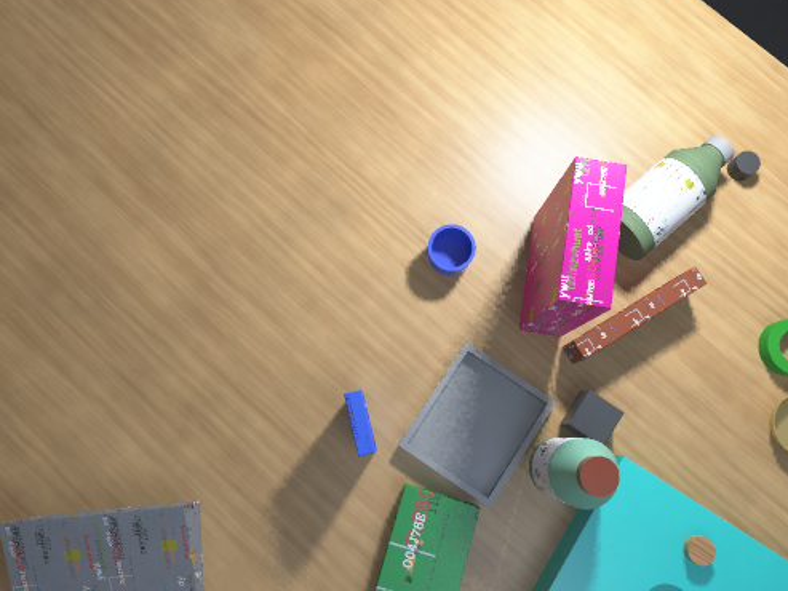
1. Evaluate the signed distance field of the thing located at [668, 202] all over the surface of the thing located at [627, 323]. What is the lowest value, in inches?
1.2
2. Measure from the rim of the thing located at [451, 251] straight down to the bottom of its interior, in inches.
1.1
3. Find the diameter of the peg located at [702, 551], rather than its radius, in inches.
0.9
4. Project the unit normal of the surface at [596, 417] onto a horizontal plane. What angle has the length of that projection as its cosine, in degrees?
90
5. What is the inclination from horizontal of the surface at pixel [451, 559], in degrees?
0
